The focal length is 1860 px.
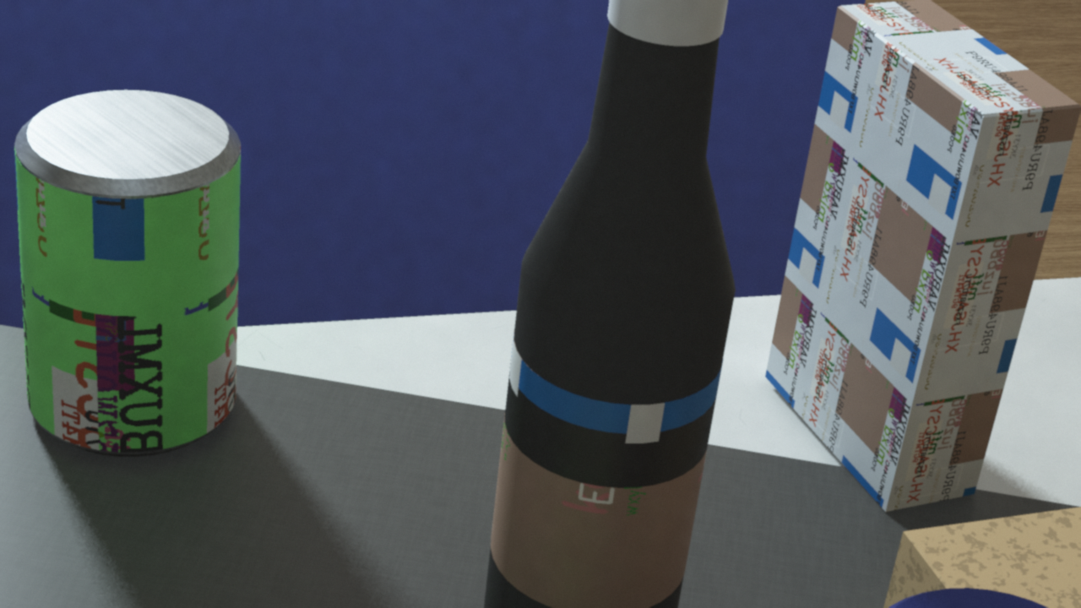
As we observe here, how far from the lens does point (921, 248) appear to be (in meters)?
0.626

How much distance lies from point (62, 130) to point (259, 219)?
449mm

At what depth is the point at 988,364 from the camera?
64.8 centimetres

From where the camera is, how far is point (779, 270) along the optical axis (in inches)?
46.74

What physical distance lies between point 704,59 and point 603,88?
28 millimetres

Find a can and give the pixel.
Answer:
[129, 269]

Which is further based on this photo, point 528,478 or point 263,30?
point 263,30

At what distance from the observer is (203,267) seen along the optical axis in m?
0.622

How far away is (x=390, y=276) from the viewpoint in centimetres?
111.1

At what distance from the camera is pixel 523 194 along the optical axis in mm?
1106

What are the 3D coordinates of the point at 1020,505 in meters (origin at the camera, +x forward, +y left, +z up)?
(0.680, -0.176, -0.074)

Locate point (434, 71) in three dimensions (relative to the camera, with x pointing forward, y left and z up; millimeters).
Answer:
(1047, 60, 131)

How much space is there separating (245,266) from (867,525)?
519 millimetres

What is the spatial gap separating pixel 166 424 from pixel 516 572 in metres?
0.160

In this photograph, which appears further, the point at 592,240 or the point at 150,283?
the point at 150,283

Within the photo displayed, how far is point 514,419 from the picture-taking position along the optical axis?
0.529 meters

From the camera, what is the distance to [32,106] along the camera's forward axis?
99.4 cm

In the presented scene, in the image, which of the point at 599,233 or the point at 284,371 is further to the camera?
the point at 284,371
